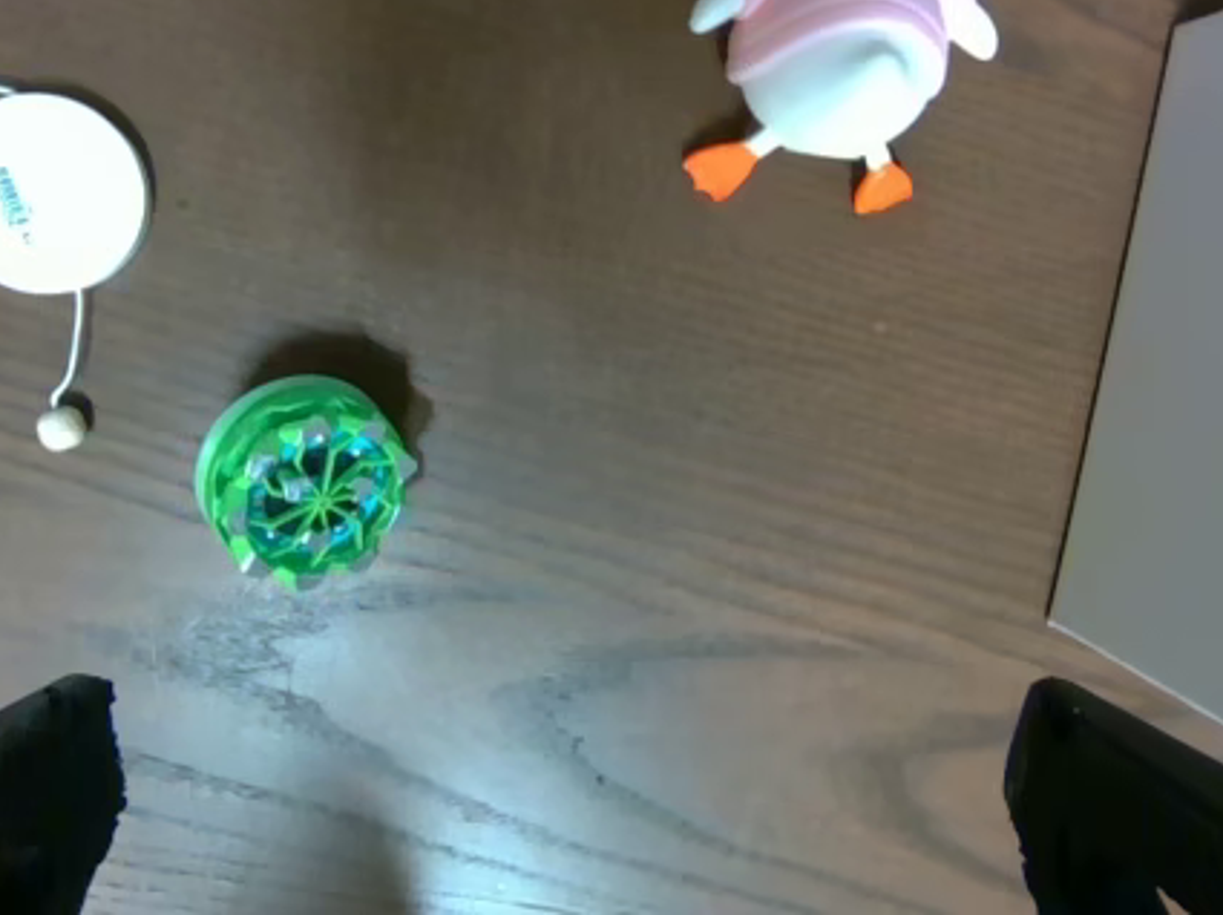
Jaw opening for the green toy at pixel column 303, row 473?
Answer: 5.3 cm
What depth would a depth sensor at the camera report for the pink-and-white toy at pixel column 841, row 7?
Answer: 22.0 cm
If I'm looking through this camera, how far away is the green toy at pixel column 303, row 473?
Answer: 22.9 cm
